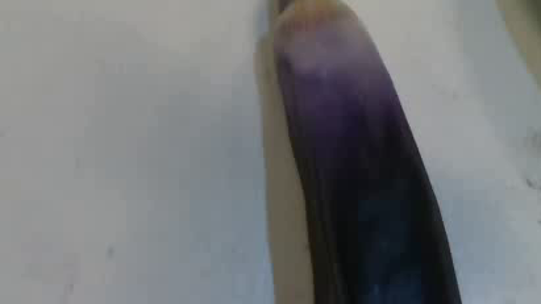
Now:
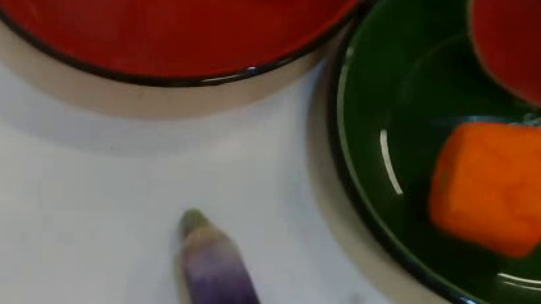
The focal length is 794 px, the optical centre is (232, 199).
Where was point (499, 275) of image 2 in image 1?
out of view
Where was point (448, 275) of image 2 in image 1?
out of view
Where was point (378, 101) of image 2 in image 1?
out of view
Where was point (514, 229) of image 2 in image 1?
out of view
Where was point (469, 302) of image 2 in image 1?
out of view
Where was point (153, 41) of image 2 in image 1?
out of view
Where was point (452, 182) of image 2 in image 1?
out of view
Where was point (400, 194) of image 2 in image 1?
out of view
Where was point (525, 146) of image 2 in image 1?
out of view
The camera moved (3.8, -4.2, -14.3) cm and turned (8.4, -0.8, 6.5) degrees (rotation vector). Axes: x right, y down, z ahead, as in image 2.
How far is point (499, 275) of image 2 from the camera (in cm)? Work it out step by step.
Same point in image 1: out of view, so can't triangulate
Depth ≈ 39.5 cm
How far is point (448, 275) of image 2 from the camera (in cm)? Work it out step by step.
Same point in image 1: out of view, so can't triangulate
Depth ≈ 38.8 cm
